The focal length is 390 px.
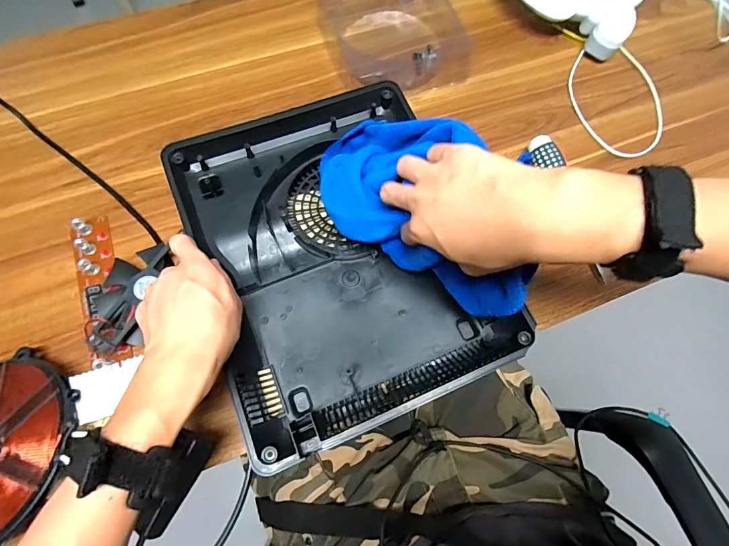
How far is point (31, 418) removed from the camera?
0.348m

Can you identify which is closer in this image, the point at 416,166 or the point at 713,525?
the point at 416,166

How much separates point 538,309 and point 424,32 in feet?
1.381

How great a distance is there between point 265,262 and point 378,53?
0.339m

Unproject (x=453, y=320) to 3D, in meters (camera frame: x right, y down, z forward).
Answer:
(0.092, 0.049, 0.396)

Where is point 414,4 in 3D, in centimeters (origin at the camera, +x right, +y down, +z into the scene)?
(7.7, -40.0, 58.5)

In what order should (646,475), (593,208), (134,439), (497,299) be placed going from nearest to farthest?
(593,208)
(134,439)
(497,299)
(646,475)

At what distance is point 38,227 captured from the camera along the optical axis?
1.495ft

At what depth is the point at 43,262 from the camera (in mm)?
443

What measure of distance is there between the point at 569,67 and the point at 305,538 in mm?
728

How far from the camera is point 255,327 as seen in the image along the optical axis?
393 mm

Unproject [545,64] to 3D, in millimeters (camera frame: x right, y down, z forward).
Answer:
(257, -294, 546)

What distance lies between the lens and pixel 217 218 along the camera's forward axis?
42.4cm

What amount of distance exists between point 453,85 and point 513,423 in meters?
0.475

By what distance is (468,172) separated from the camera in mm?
268

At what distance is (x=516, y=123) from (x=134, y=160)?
19.22 inches

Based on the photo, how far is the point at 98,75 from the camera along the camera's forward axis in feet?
1.760

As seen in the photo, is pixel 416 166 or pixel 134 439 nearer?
pixel 134 439

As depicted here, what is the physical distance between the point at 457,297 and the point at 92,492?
0.957 feet

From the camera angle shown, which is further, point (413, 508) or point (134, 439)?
point (413, 508)

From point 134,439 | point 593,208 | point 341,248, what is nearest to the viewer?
point 593,208

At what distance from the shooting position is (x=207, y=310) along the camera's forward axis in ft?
1.019

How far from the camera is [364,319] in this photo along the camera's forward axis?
0.395 m
